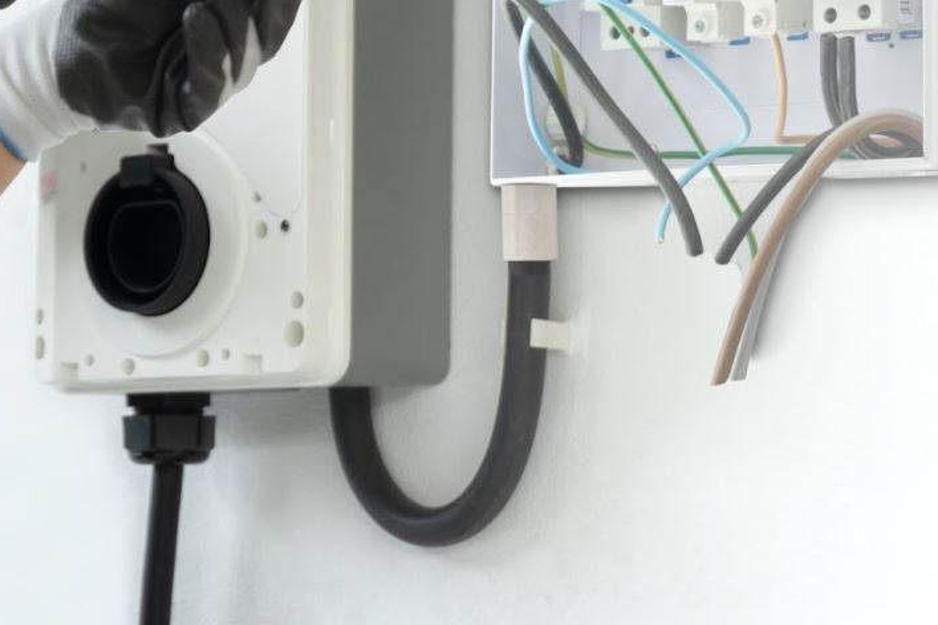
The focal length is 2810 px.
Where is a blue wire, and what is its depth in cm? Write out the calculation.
Pixel: (674, 49)
Endpoints: (523, 25), (730, 150)
Span in the image = sqrt((730 - 523)**2 + (150 - 25)**2) = 242 px
Physical span ~ 10.5 cm
Distance = focal length * physical span / span in the image = 2810 * 10.5 / 242 = 121.9 cm
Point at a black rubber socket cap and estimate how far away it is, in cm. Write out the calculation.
Pixel: (147, 236)
Endpoints: (139, 313), (154, 146)
Span in the image = sqrt((154 - 139)**2 + (313 - 146)**2) = 168 px
Physical span ~ 7.8 cm
Distance = focal length * physical span / span in the image = 2810 * 7.8 / 168 = 130.5 cm
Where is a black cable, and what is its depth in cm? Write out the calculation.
Pixel: (500, 439)
Endpoints: (381, 526), (551, 267)
Span in the image = sqrt((551 - 381)**2 + (526 - 267)**2) = 310 px
Physical span ~ 13.9 cm
Distance = focal length * physical span / span in the image = 2810 * 13.9 / 310 = 126.0 cm
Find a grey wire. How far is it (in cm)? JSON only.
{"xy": [612, 113], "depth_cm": 119.5}
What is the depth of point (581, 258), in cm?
127.2
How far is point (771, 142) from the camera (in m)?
1.220
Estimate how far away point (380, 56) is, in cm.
129.2
